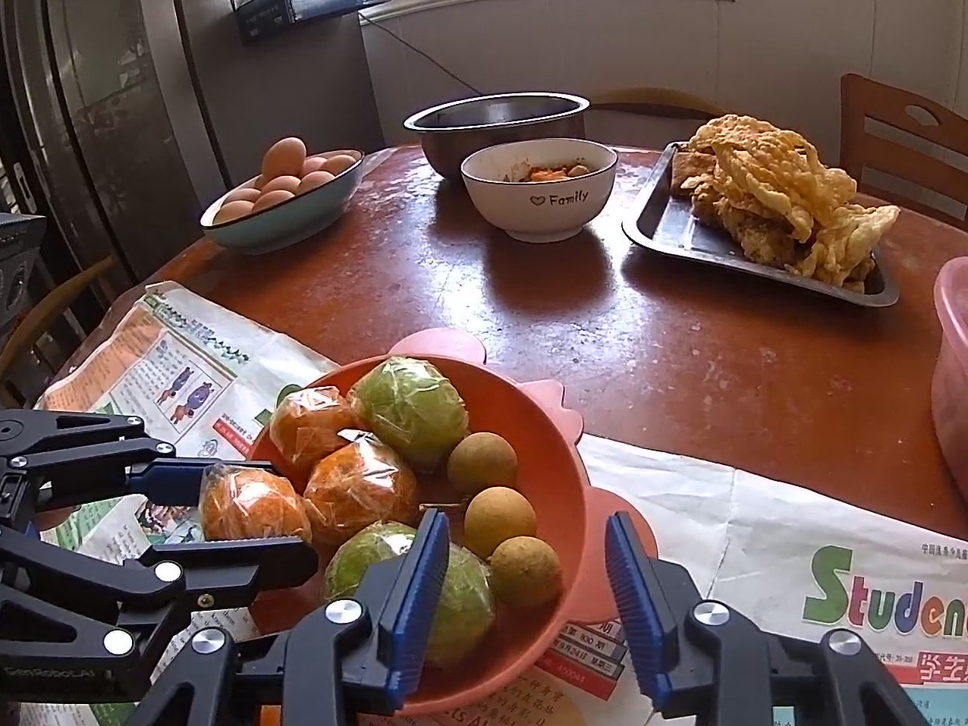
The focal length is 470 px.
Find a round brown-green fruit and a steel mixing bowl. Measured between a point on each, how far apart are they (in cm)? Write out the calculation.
Round brown-green fruit: at (524, 567), depth ≈ 13.5 cm
Steel mixing bowl: at (457, 130), depth ≈ 34.8 cm
Gap in the image plane ≈ 29.5 cm
Depth gap = 34.8 - 13.5 = 21.3 cm
Straight-line distance = √(gap in the image plane² + depth gap²) = √(29.5² + 21.3²) = 36.4 cm
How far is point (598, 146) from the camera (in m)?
0.323
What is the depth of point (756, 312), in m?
0.257
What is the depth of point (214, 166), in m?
0.628
